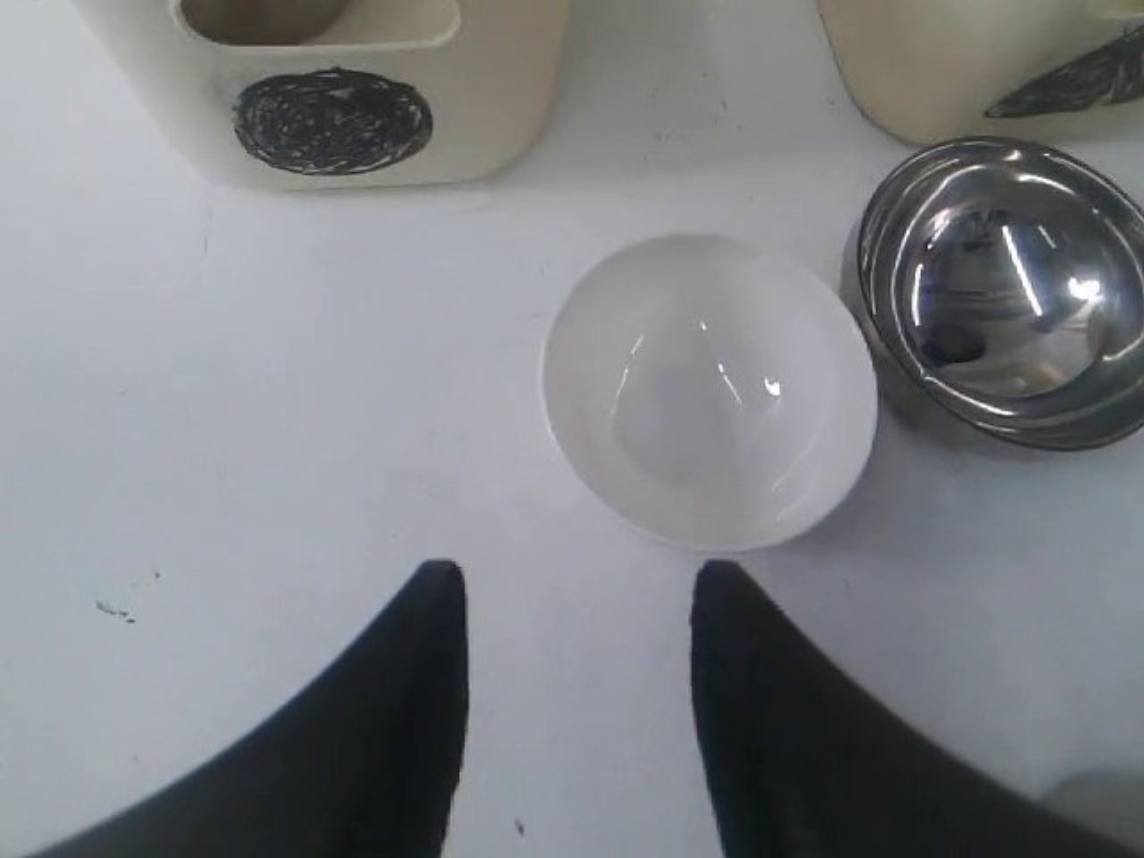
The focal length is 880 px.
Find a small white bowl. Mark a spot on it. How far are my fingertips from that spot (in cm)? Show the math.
Where the fingertips would meet: pixel (583, 624), depth ≈ 12.0 cm
Small white bowl: pixel (710, 395), depth ≈ 34.1 cm
Forward = object depth - fingertip depth = 34.1 - 12.0 = 22.1 cm
Right of the fingertips ≈ 5.3 cm
Down from the fingertips ≈ -2.9 cm
Total distance = sqrt(forward^2 + right^2 + down^2) = sqrt(22.1^2 + 5.3^2 + (-2.9)^2) = 22.9 cm
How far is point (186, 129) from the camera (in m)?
0.31
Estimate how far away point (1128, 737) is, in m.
0.31
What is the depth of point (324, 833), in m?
0.06
